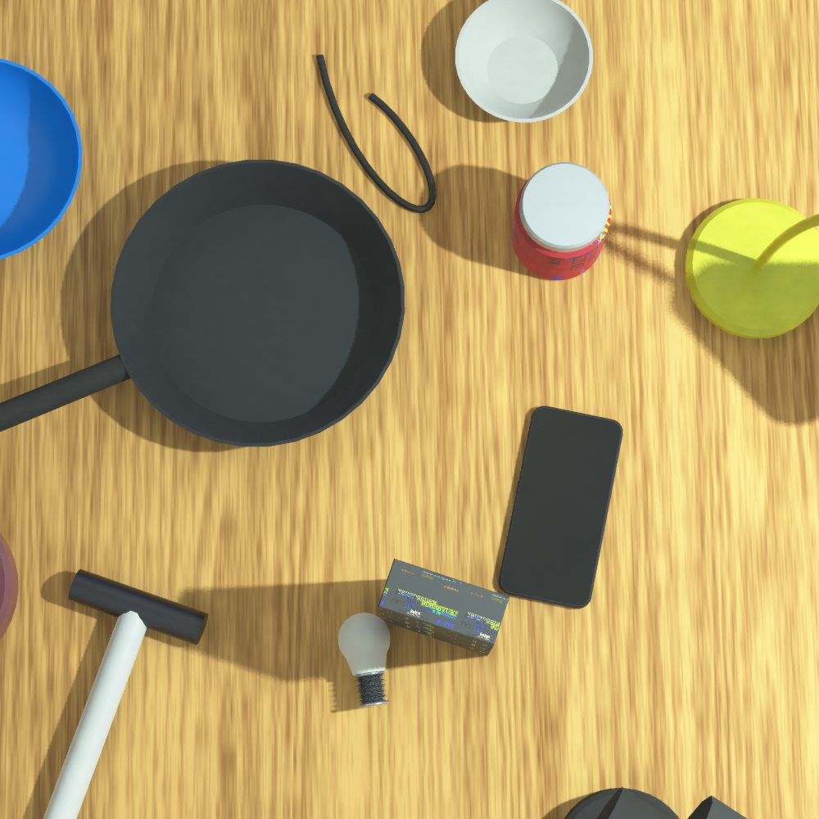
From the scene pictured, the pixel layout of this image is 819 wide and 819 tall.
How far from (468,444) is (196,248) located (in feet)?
0.923

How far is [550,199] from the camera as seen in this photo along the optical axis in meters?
1.499

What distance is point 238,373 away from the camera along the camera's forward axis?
62.07 inches

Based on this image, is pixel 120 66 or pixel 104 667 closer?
pixel 104 667

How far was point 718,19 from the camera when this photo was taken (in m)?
1.628

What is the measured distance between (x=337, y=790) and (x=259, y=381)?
34.0 centimetres

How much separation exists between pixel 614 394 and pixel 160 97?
46.1cm

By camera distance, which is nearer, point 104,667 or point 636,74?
point 104,667

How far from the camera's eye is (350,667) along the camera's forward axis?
1.512 metres

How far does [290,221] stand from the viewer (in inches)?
62.93

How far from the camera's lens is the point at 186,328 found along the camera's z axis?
5.196 ft

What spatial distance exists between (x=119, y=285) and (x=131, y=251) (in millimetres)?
30

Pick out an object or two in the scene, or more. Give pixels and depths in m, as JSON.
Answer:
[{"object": "hammer", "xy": [113, 672], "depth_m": 1.515}, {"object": "jar", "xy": [561, 221], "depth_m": 1.496}]

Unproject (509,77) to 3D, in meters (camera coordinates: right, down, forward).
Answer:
(0.085, -0.283, 1.618)

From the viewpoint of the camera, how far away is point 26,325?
1590 mm

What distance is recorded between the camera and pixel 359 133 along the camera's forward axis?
1.615 meters

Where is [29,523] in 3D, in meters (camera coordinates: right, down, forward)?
(-0.312, 0.094, 1.562)
